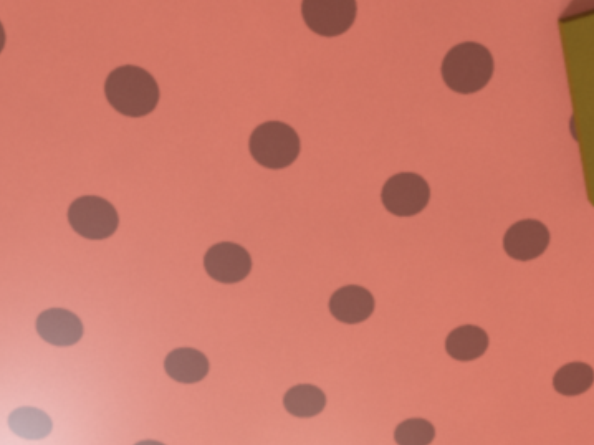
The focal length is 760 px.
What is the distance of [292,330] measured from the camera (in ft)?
0.69

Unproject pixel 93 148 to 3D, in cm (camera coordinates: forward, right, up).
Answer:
(18.8, -4.9, 1.8)

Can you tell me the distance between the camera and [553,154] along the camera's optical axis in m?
0.18

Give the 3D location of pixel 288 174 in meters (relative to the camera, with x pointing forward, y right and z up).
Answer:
(0.189, -0.002, 0.012)

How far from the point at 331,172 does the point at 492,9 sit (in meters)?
0.05

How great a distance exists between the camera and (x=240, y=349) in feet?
0.70

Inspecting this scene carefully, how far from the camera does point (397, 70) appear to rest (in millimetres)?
177

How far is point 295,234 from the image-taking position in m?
0.20

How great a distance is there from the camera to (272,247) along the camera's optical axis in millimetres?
198

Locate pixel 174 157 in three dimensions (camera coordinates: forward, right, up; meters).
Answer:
(0.188, -0.030, 0.016)

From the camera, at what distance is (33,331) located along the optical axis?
0.694 feet

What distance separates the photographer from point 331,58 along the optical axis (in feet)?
0.58

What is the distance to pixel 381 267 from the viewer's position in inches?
7.88
